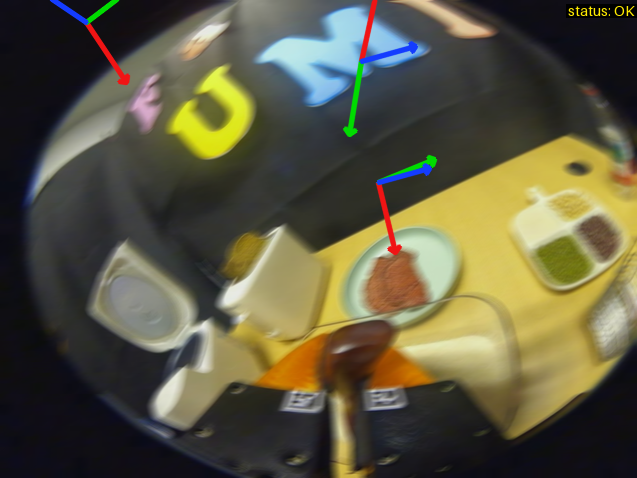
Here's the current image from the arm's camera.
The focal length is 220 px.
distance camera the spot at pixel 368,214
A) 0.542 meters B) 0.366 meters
A

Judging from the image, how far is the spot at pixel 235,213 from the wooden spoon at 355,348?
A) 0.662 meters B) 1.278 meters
A

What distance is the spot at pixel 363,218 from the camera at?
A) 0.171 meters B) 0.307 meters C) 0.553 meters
C

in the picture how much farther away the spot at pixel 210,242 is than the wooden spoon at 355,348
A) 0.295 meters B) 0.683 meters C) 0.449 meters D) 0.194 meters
B

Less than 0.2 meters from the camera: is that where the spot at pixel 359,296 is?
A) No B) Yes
A

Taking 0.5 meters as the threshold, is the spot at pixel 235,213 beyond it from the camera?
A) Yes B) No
A

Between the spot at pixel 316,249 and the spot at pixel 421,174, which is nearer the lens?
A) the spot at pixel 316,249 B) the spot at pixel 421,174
B

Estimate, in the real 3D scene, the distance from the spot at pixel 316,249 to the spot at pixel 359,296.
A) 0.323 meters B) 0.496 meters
A

